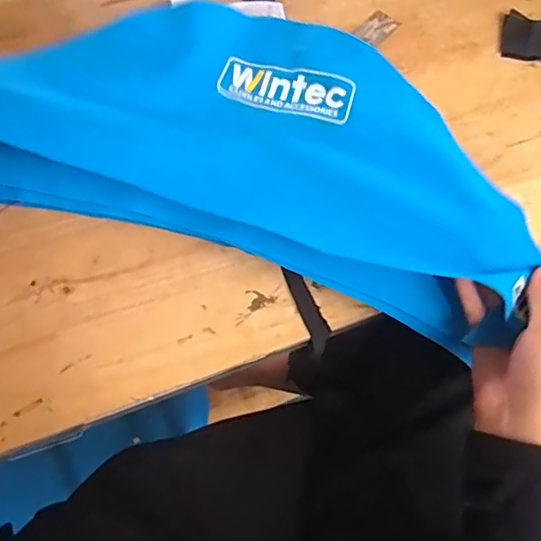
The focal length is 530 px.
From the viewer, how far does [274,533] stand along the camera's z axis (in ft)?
1.57

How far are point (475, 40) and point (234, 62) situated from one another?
12.24 inches

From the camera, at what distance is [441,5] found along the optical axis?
0.63 meters

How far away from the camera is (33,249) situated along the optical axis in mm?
491

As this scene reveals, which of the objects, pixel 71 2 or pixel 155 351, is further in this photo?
pixel 71 2

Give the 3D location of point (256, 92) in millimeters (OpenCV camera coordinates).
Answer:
(-14, -168, 486)

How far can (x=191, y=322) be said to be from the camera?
482 millimetres

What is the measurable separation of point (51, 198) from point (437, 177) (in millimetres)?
349

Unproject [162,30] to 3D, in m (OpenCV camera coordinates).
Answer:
(-0.098, -0.218, 0.460)

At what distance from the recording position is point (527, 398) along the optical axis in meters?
0.38

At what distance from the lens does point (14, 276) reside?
0.48 m

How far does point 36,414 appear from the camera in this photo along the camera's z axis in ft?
1.47

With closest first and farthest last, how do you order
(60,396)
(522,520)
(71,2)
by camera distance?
(522,520), (60,396), (71,2)

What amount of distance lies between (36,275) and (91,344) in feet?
0.28

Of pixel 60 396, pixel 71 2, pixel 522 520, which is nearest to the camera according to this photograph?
pixel 522 520

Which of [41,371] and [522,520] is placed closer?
[522,520]

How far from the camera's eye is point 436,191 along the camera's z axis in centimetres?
45.1

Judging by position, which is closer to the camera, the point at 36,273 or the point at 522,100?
the point at 36,273

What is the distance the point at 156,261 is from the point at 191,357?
0.10 metres

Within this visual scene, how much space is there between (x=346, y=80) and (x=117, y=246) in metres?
0.26

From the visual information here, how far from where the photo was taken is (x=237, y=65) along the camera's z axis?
48.8 centimetres

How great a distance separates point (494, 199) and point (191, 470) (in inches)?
14.56

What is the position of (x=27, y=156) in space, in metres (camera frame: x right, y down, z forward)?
(-0.215, -0.101, 0.454)
